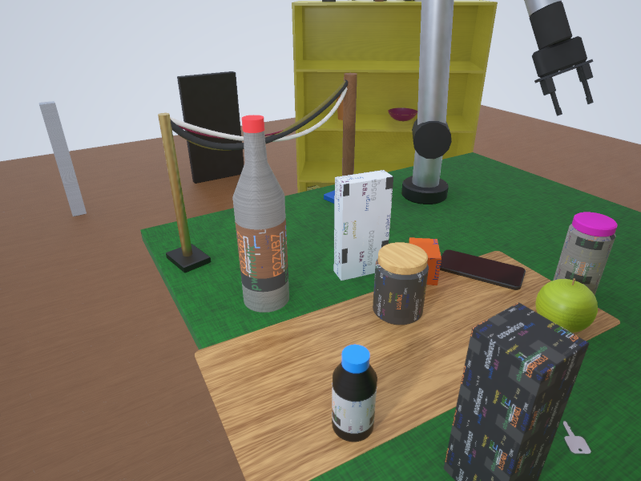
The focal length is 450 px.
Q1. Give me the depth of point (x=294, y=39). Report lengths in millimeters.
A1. 1944 mm

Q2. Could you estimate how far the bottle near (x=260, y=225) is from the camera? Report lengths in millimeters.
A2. 652 mm

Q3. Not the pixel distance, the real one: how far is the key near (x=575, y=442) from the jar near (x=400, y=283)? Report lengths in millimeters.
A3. 279 mm

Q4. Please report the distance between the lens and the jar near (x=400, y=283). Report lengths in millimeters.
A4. 653 mm

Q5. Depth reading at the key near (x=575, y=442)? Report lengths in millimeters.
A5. 513 mm

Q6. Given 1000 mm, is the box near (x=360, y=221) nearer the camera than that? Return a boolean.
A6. true

